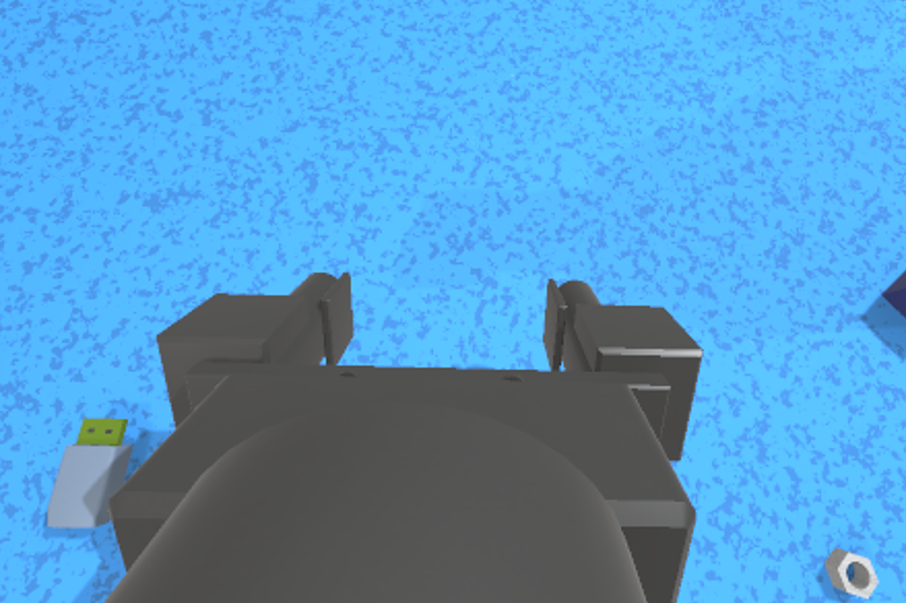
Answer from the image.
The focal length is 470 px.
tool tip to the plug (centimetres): 13.7
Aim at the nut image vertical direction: down
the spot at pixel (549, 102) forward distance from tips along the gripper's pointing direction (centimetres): 10.1
